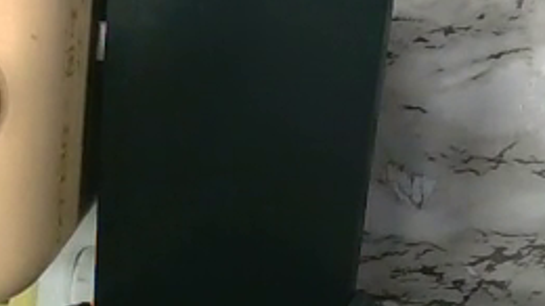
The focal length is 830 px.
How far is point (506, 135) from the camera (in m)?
0.15
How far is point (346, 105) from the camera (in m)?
0.13
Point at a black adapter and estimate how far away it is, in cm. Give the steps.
Location: (240, 68)
Edges: (99, 170), (364, 192)
Span in the image = sqrt((364 - 99)**2 + (192 - 170)**2) = 266 px
Physical span ~ 4.3 cm
Depth = focal length * physical span / span in the image = 830 * 4.3 / 266 = 13.4 cm
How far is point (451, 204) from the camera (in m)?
0.16
